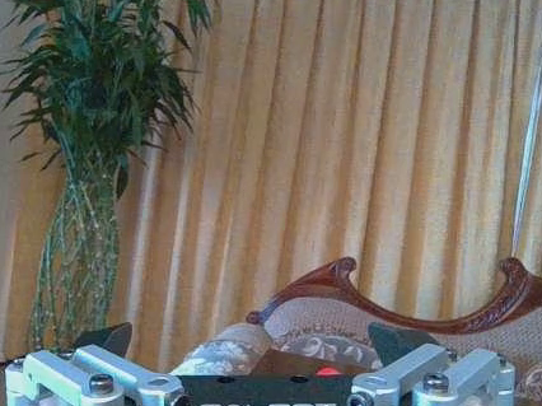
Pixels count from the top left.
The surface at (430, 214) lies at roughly 8 feet from the camera.
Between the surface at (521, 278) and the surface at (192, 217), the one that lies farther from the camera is the surface at (192, 217).
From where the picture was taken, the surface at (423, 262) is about 8 feet away.
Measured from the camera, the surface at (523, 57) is 8 feet away.
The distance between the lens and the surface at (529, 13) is 8 feet.
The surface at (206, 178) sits 8 feet from the camera.
